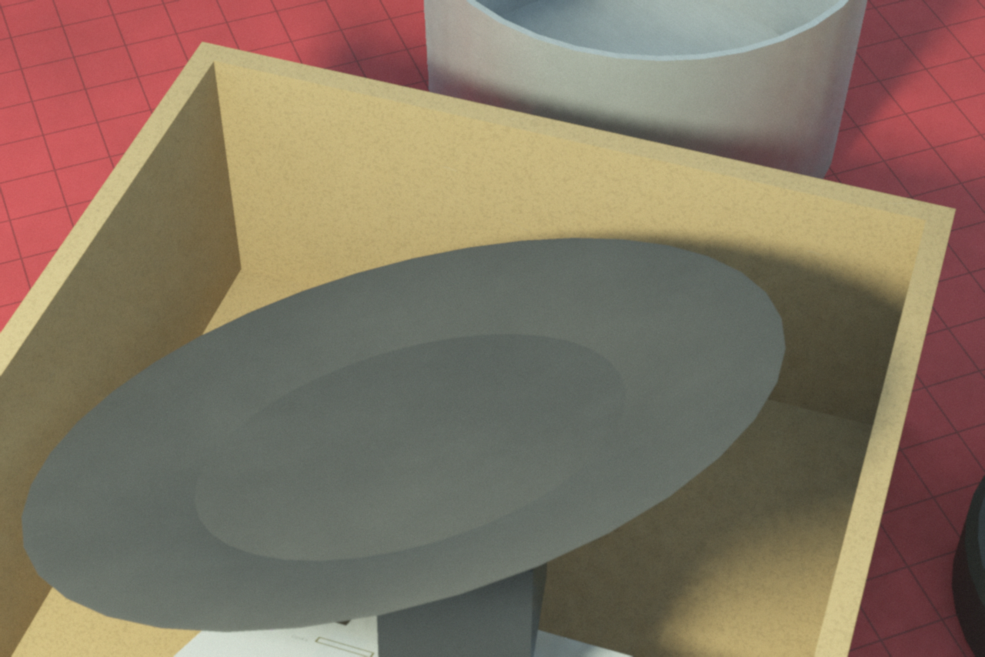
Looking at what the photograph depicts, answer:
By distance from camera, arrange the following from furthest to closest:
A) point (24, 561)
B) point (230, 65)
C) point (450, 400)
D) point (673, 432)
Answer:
point (230, 65) → point (24, 561) → point (450, 400) → point (673, 432)

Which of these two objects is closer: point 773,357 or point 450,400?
point 773,357

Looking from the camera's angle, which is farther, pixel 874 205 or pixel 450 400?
pixel 874 205

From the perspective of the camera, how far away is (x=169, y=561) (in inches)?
22.21

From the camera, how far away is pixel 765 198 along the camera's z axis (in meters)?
0.706

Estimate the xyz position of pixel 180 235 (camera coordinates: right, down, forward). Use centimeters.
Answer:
(-12.5, -3.7, 75.7)

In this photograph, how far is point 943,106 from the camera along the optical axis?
91.4 cm

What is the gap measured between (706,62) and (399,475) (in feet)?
0.832

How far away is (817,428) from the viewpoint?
2.538ft

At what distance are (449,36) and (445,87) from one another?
0.112 ft

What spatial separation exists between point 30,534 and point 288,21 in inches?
16.89

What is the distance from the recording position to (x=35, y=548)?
580 millimetres

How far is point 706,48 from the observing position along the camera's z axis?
937 millimetres

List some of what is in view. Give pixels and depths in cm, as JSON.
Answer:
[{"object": "plate", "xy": [403, 435], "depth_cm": 61.8}]

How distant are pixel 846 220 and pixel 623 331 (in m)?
0.113

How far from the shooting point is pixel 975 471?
762 millimetres

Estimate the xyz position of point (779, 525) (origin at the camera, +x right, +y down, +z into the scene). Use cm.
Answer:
(11.2, 7.7, 74.0)

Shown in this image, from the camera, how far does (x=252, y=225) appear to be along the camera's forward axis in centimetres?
81.1
